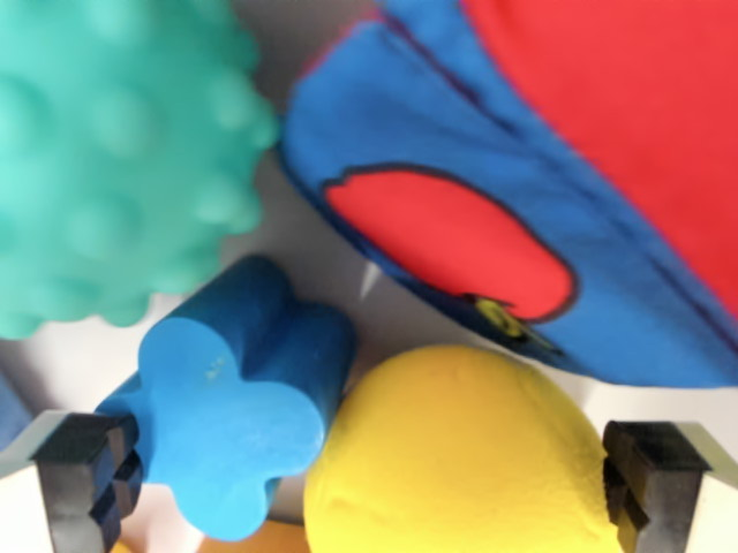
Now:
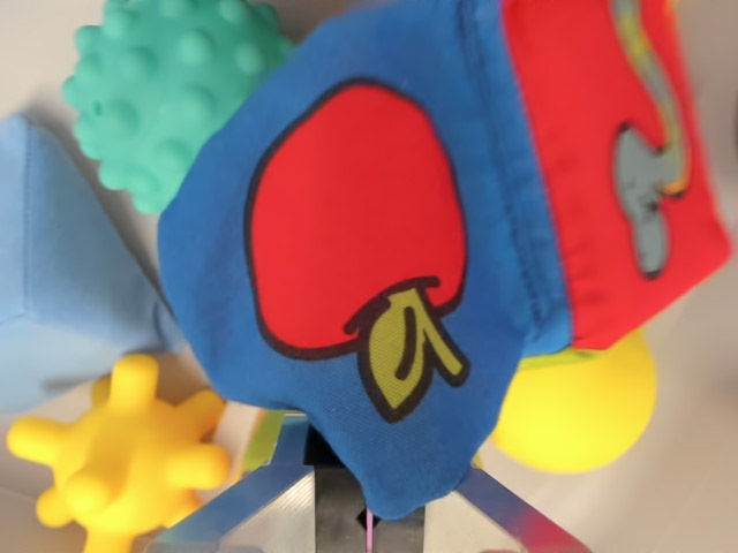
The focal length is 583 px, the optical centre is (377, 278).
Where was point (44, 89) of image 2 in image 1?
out of view
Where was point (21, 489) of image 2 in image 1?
out of view
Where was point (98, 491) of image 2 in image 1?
out of view
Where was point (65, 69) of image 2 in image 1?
out of view
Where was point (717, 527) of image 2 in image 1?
out of view
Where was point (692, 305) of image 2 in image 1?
out of view
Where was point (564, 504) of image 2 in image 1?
out of view
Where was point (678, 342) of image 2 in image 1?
out of view
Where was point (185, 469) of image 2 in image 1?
out of view
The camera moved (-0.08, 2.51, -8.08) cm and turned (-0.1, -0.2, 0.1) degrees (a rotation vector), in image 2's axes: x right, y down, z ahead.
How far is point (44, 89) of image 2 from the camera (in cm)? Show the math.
Match in image 1: out of view, so can't triangulate
Depth ≈ 20.5 cm
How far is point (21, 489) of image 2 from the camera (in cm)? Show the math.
Match in image 1: out of view, so can't triangulate
Depth ≈ 23.4 cm
